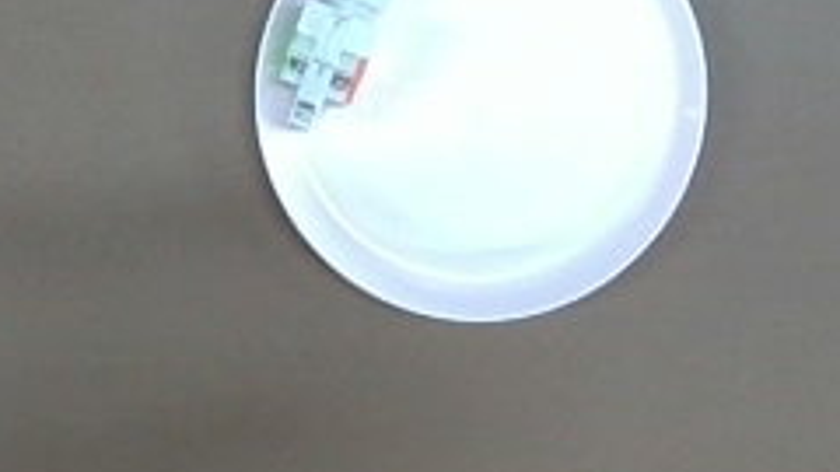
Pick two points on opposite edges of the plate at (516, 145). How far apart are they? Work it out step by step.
Actual span ≈ 18.3 cm
Opposite edges: (257, 94), (705, 94)
Apparent span = 705 − 257 = 448 px
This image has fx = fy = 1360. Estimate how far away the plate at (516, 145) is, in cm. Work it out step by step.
Distance from the camera = focal length × actual span / apparent span = 1360 × 18.3 / 448 = 55.6 cm
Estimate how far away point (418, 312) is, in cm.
57.1
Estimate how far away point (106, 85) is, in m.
0.57
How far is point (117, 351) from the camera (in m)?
0.59
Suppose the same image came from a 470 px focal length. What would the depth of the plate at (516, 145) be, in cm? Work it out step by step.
Distance from the camera = focal length × actual span / apparent span = 470 × 18.3 / 448 = 19.2 cm
